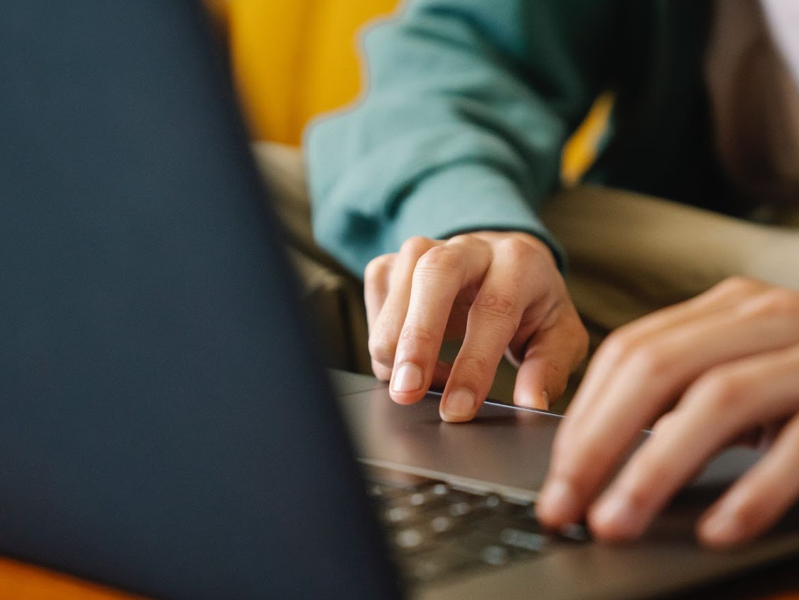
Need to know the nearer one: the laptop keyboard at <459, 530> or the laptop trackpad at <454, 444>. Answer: laptop keyboard
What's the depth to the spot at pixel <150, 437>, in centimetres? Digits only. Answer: 49.1
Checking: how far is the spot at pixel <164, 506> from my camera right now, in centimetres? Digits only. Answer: 49.9
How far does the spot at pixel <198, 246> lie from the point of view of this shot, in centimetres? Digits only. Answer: 45.9
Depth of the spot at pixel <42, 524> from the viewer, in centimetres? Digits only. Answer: 54.1
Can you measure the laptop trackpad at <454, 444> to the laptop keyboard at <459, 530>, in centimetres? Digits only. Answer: 13.7
